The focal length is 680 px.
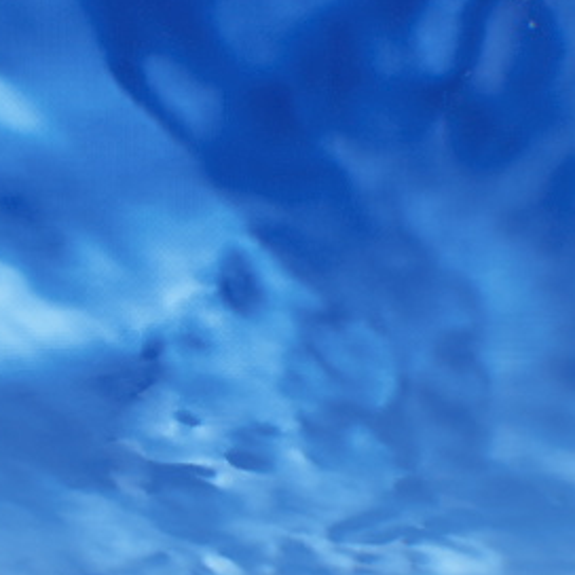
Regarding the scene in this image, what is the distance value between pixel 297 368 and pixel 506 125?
14.0ft

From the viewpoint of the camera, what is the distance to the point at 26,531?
12.8m

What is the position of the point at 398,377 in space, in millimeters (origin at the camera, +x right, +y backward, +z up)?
(1600, -10914, -1438)

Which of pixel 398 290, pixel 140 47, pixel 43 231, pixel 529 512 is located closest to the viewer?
pixel 140 47

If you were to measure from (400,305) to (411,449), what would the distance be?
335 centimetres

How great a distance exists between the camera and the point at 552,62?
809cm

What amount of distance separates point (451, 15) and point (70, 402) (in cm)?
737

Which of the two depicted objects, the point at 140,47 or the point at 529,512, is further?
the point at 529,512

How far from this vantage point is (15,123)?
296 inches

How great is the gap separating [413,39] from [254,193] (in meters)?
2.29

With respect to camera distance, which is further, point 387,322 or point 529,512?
point 529,512

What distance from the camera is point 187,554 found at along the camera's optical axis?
1380cm

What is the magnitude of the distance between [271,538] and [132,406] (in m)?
4.84

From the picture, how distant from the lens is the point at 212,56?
24.4 feet

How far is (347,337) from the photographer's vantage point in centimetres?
1026

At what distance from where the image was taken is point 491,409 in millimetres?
11615

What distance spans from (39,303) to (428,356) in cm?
577

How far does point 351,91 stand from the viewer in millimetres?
7934

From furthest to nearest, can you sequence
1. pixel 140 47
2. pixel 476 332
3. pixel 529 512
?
pixel 529 512
pixel 476 332
pixel 140 47

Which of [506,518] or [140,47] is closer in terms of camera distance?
[140,47]

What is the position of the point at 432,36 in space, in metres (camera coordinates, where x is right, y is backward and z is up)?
(1.36, -7.71, 2.49)

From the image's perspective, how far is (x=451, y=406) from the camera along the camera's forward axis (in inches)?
452

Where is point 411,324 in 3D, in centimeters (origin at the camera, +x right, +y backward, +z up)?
(165, -1024, -59)
